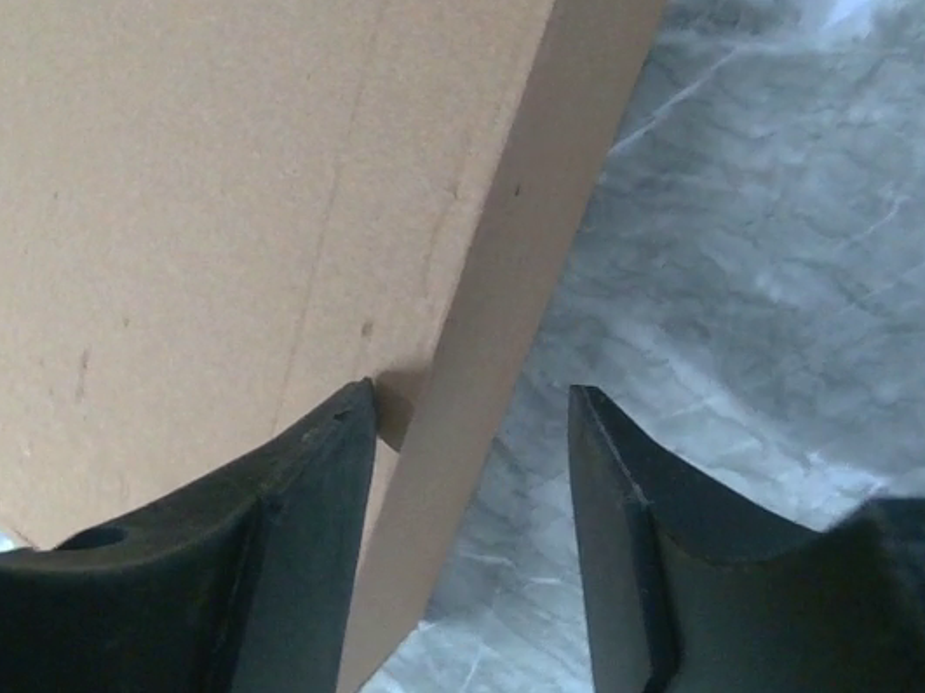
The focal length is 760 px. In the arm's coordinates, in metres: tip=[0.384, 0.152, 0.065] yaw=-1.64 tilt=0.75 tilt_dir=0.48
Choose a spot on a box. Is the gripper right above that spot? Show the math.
Box: at (244, 108)
Spot straight below the gripper: (571, 332)
Offset right in the picture ~ -0.045 m
Offset up in the picture ~ 0.056 m
Picture right, in the arm's axes = (cos(yaw), sin(yaw)) = (cos(-1.64), sin(-1.64)) = (-0.069, -0.998)
Picture up, in the arm's axes = (-sin(yaw), cos(yaw)) = (0.998, -0.069)
Move = offset right * picture right + offset up * picture up = -0.045 * (-0.069, -0.998) + 0.056 * (0.998, -0.069) = (0.059, 0.041) m
New position = tip + move = (0.384, 0.152) + (0.059, 0.041) = (0.443, 0.193) m
Distance to move = sqrt(0.059**2 + 0.041**2) = 0.072 m
Lined up (within 0.02 m)? 0.072 >= 0.02, so no
